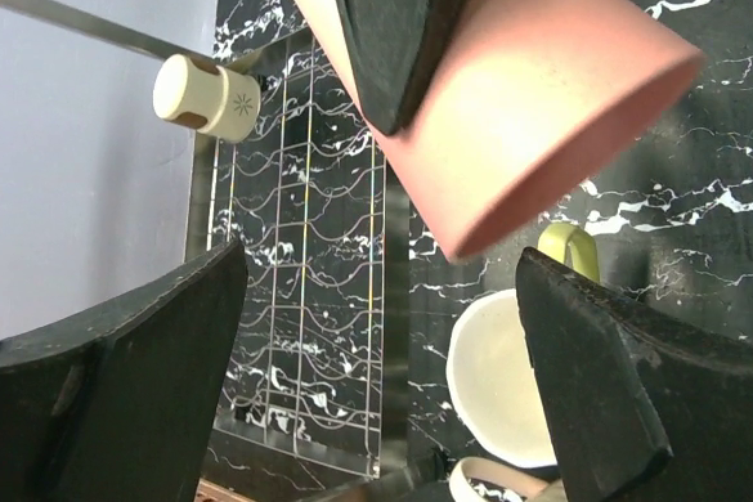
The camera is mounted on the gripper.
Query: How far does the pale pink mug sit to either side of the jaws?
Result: The side-to-side move that centers the gripper on the pale pink mug is 3.7 cm to the right.
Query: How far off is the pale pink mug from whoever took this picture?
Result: In camera coordinates, the pale pink mug has a depth of 10.4 cm.
